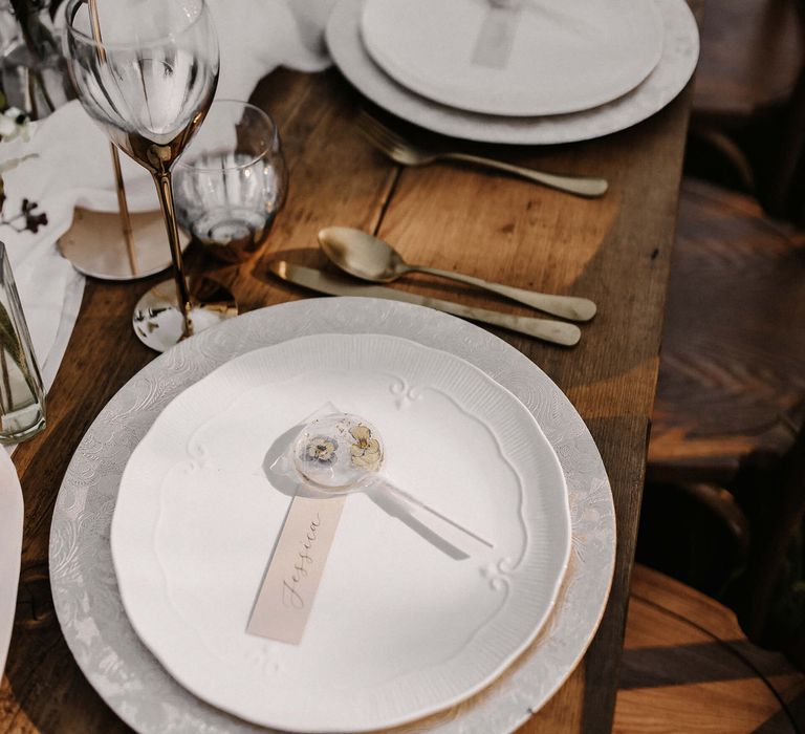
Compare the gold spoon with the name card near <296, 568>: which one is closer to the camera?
It's the name card.

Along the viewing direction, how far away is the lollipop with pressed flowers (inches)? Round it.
It's about 34 inches away.

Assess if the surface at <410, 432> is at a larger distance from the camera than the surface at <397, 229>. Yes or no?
no

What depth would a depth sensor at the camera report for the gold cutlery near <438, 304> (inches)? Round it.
About 39 inches from the camera.

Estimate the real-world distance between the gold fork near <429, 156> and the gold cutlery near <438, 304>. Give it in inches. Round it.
Estimated: 6 inches.

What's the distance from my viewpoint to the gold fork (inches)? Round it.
Roughly 43 inches.

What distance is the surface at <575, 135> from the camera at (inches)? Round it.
It's roughly 43 inches from the lens.

